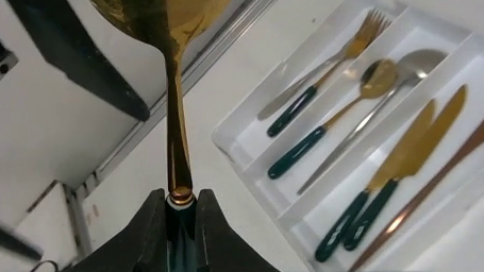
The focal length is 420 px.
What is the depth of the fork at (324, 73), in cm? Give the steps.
True size ≈ 19.4 cm
Edges: (267, 131), (383, 15)
Size in pixels = √((383 − 267)² + (131 − 15)²) = 164 px
Distance from the camera = focal length × true size / size in pixels = 420 × 19.4 / 164 = 49.7 cm
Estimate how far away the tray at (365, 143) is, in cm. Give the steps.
True size ≈ 26.7 cm
Edges: (278, 226), (481, 35)
Size in pixels = √((481 − 278)² + (226 − 35)²) = 279 px
Distance from the camera = focal length × true size / size in pixels = 420 × 26.7 / 279 = 40.2 cm
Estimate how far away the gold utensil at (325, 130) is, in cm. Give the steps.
True size ≈ 17.1 cm
Edges: (282, 174), (394, 63)
Size in pixels = √((394 − 282)² + (174 − 63)²) = 158 px
Distance from the camera = focal length × true size / size in pixels = 420 × 17.1 / 158 = 45.5 cm
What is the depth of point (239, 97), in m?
0.608
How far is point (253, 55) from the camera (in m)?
0.631
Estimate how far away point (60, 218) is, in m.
0.764
